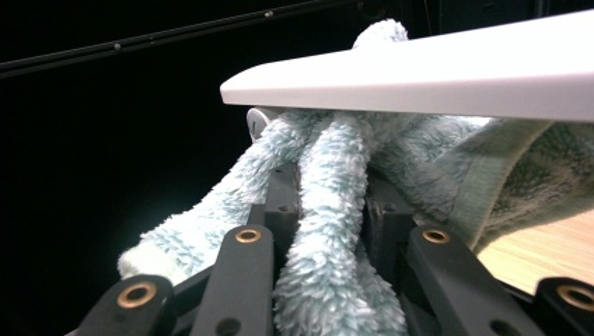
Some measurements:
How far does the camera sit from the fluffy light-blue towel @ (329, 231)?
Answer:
3.2 inches
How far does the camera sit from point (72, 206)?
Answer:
40.7 inches
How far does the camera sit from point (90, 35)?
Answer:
37.2 inches
